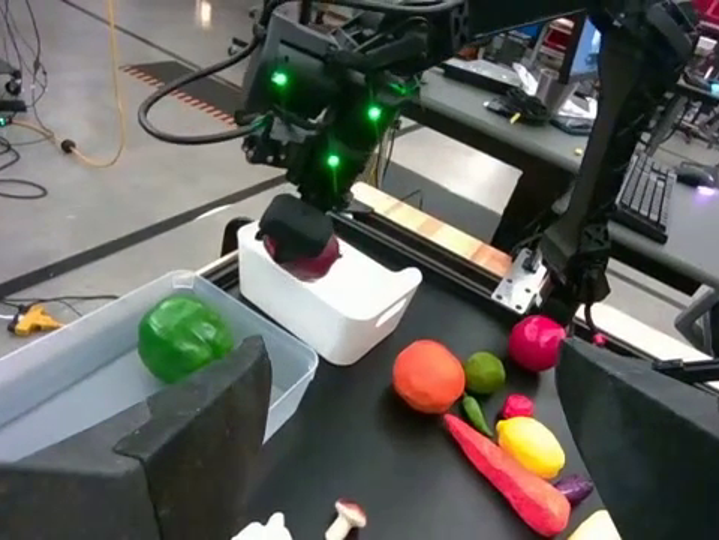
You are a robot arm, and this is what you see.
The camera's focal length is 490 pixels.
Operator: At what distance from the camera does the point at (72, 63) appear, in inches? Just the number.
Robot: 133.4
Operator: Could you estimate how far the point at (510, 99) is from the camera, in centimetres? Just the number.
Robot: 106.9
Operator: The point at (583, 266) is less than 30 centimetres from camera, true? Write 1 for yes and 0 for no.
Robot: 0
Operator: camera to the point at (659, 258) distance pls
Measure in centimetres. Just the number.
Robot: 85.9
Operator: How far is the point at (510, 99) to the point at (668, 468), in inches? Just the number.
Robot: 44.0
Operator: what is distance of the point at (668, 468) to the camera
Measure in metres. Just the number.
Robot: 0.070
